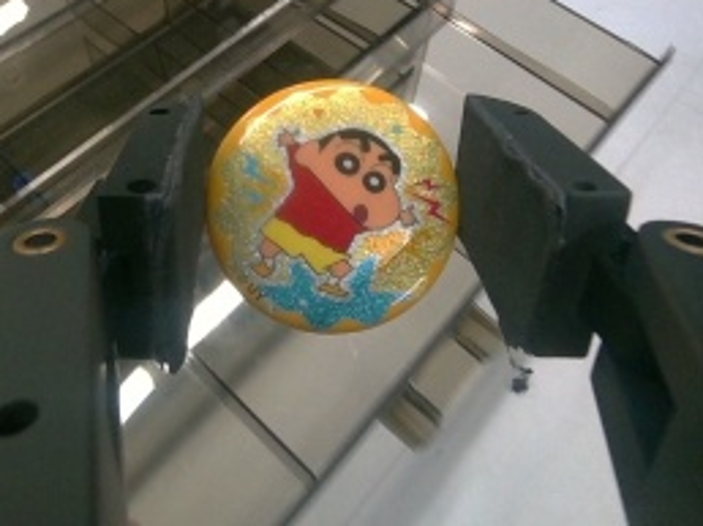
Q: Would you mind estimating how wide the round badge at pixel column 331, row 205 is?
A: approx. 4.2cm
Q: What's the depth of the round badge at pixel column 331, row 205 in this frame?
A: approx. 9.5cm
